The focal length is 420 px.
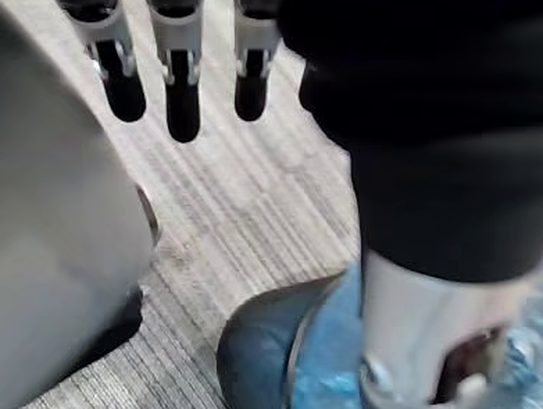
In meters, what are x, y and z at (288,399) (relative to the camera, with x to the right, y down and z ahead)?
(0.010, 0.124, 0.269)

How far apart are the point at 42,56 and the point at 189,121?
0.069 metres

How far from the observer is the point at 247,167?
0.561 meters

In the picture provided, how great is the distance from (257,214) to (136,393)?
0.255 meters

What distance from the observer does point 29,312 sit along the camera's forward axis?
10.2cm

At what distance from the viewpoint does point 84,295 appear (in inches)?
4.78

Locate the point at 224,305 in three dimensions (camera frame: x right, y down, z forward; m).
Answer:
(-0.058, 0.123, 0.508)

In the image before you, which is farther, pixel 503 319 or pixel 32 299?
pixel 32 299

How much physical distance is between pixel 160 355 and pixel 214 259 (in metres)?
0.127

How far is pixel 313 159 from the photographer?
606mm

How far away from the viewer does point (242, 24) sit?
0.413 feet

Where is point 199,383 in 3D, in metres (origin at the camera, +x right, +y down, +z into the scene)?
(-0.084, 0.206, 0.478)

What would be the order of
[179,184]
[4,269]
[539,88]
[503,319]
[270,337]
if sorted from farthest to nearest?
[179,184] → [270,337] → [4,269] → [503,319] → [539,88]

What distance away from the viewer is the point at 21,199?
9.6cm

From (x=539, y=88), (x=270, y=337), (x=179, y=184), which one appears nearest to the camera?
(x=539, y=88)

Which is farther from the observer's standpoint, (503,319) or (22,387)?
(22,387)

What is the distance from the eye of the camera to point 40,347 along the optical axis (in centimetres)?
11.0

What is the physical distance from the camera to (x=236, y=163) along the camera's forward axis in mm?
556

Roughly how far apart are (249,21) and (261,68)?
2.1 cm

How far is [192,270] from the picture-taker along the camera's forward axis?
0.501 m

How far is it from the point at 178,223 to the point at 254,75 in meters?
0.384

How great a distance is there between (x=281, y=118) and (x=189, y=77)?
17.94 inches

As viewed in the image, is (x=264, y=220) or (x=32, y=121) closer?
(x=32, y=121)
